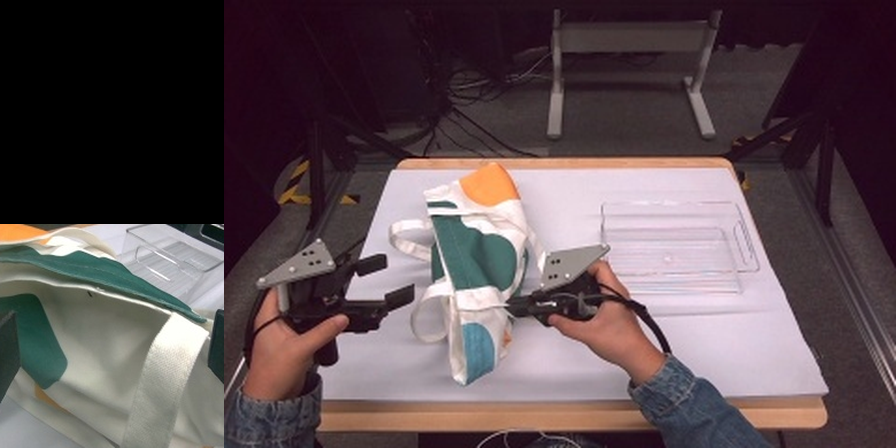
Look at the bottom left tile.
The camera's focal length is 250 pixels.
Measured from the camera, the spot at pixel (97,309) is 8.0 inches away.
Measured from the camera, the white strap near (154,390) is 5.1 inches away.
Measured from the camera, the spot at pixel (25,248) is 7.9 inches away.
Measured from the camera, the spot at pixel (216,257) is 23.7 inches away.
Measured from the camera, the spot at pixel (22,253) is 7.6 inches away.
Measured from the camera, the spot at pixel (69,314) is 8.5 inches away.
